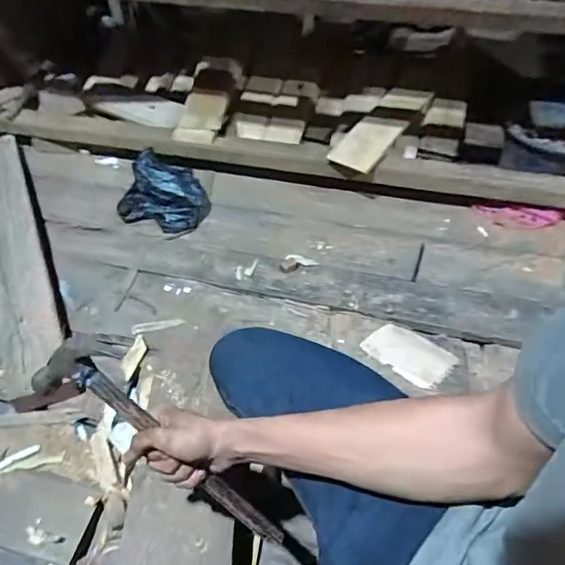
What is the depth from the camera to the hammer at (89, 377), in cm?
51.1
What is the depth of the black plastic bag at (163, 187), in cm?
120.4
